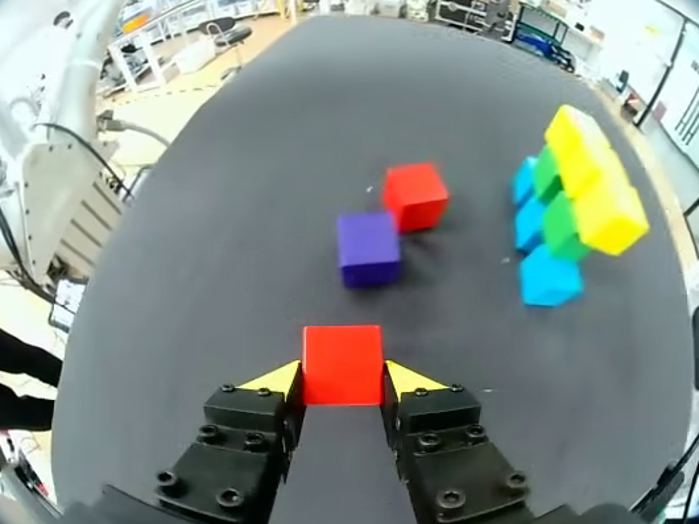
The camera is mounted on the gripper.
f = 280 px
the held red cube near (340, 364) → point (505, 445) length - 11.9 centimeters
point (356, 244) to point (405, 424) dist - 9.3 centimeters
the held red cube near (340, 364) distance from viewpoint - 9.7 centimeters
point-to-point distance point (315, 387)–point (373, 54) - 39.9 centimeters
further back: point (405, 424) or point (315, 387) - point (315, 387)
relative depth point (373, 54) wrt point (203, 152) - 8.8 centimeters
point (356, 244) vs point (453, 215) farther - point (453, 215)
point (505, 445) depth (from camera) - 11.8 centimeters
